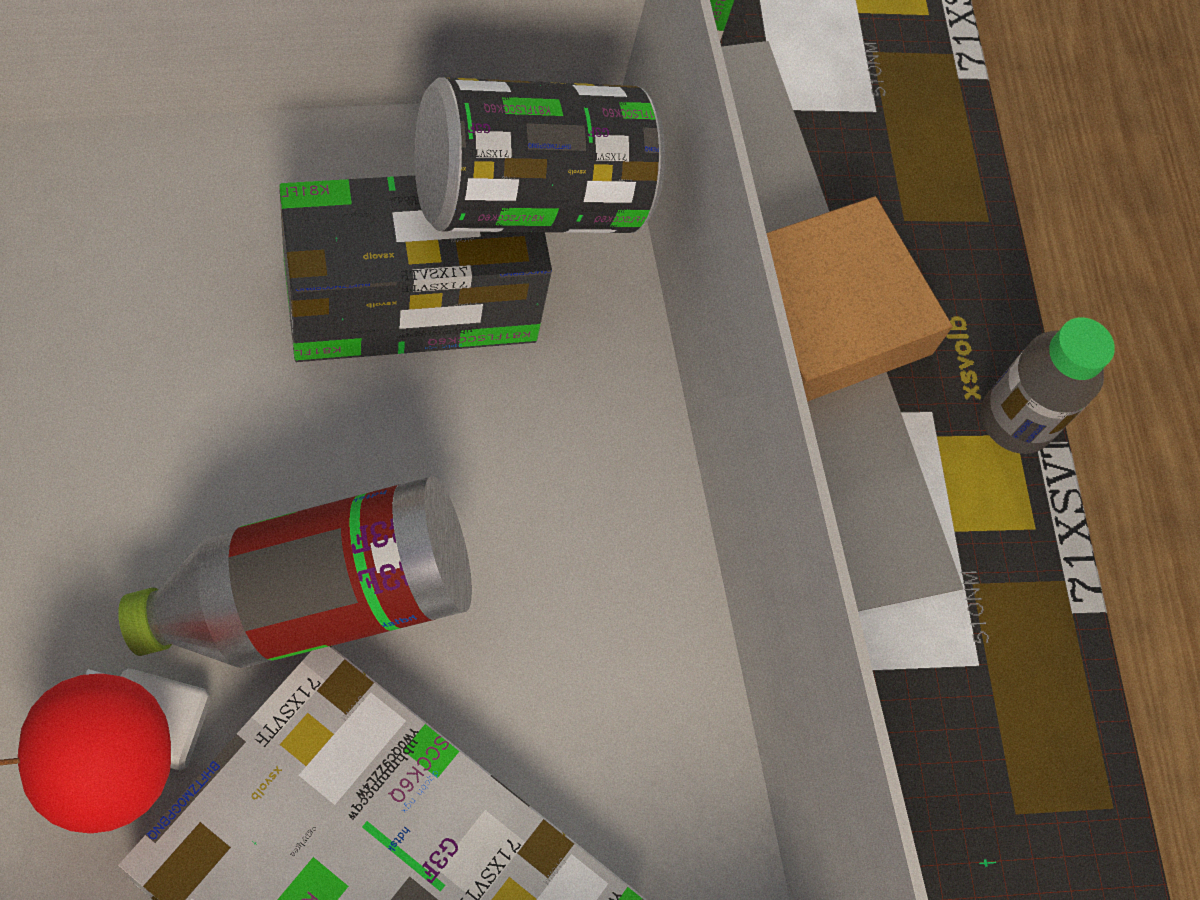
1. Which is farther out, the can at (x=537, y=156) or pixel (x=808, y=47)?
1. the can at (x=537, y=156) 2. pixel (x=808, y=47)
2
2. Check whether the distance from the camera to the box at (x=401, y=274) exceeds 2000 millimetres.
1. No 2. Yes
1
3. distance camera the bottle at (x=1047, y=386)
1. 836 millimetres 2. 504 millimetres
1
